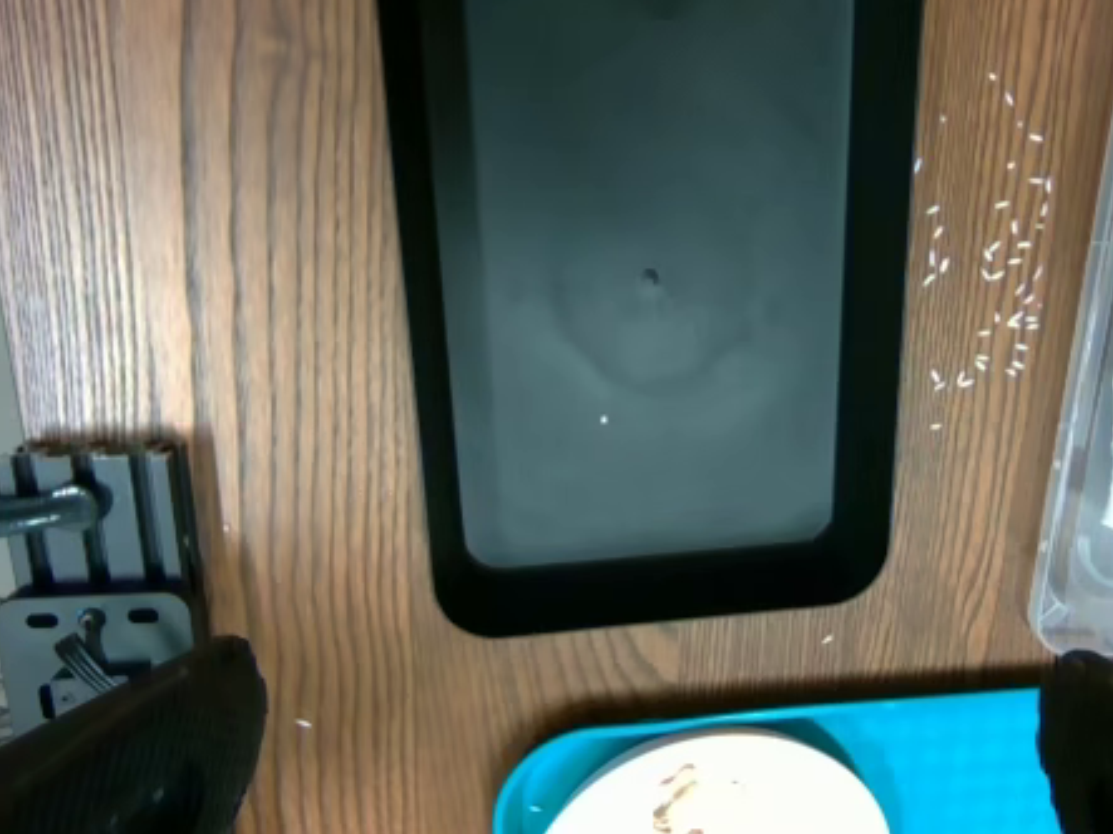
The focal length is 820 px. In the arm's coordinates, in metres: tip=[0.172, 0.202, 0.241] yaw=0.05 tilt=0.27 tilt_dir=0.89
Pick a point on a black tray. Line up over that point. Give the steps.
Black tray: at (649, 94)
Where the gripper would land: (545, 323)
Offset right in the image ≈ 0.043 m
Offset up in the image ≈ 0.090 m
Image right, in the arm's axes = (cos(yaw), sin(yaw)) = (cos(0.05), sin(0.05)) = (0.999, 0.050)
Image up, in the arm's axes = (-sin(yaw), cos(yaw)) = (-0.050, 0.999)
Move = offset right × image right + offset up × image up = 0.043 × (0.999, 0.050) + 0.090 × (-0.050, 0.999) = (0.038, 0.092) m
Goal = tip + move = (0.172, 0.202) + (0.038, 0.092) = (0.210, 0.294) m
Distance to move = √(0.038² + 0.092²) = 0.100 m
Lined up already (within 0.02 m)? 0.100 ≥ 0.02, so no
